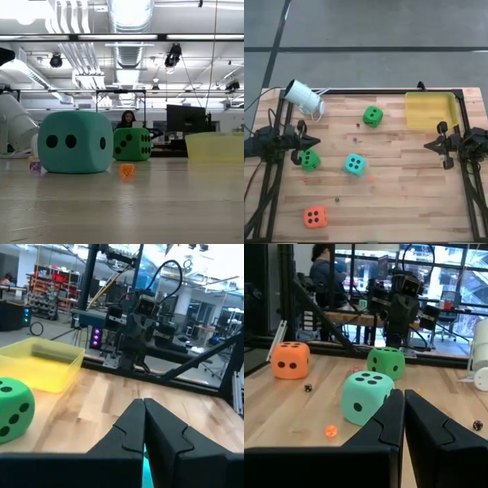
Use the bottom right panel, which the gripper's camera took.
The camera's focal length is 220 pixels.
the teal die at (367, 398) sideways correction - 5 cm left
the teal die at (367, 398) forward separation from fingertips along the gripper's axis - 24 cm
